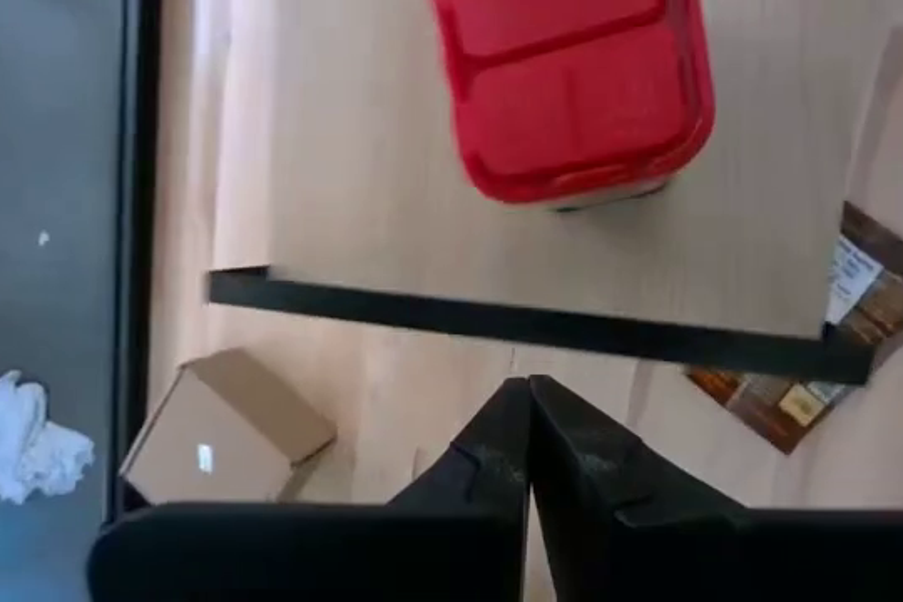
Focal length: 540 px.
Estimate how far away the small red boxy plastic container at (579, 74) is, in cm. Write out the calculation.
Physical size ≈ 4.7 cm
Edges: (454, 102), (713, 102)
Size in pixels = 713 - 454 = 259 px
Depth = focal length · physical size / size in pixels = 540 · 4.7 / 259 = 9.8 cm
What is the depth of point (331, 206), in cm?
20.2
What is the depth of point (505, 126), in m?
0.101
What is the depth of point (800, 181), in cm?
16.1
